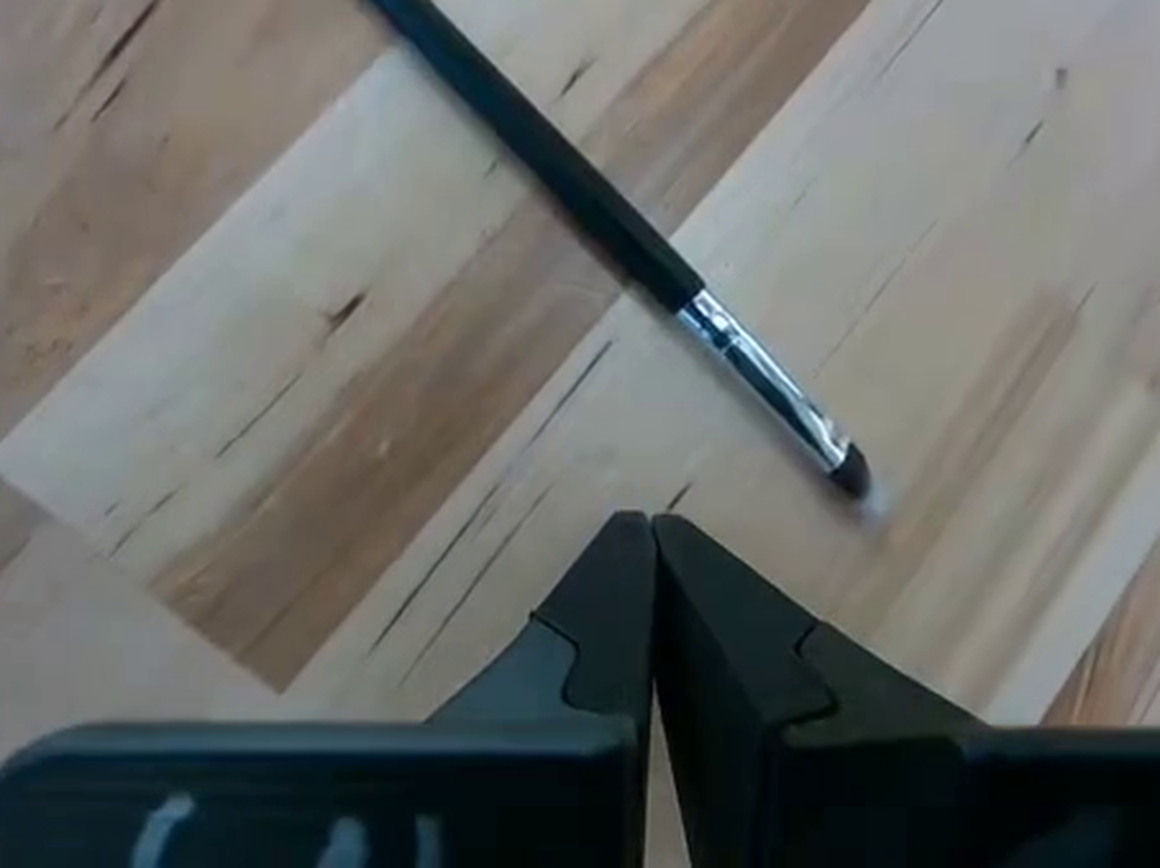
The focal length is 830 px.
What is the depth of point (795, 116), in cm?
11.6
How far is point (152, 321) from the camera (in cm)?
9.7
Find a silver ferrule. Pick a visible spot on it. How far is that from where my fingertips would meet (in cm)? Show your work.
Where the fingertips would meet: at (661, 560), depth ≈ 11.0 cm
Silver ferrule: at (718, 329), depth ≈ 11.2 cm
Forward = object depth − fingertip depth = 11.2 − 11.0 = 0.2 cm
Right of the fingertips ≈ 0.8 cm
Down from the fingertips ≈ -3.1 cm
Straight-line distance = √(forward² + right² + down²) = √(0.2² + 0.8² + (-3.1)²) = 3.2 cm
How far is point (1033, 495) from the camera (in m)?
0.12
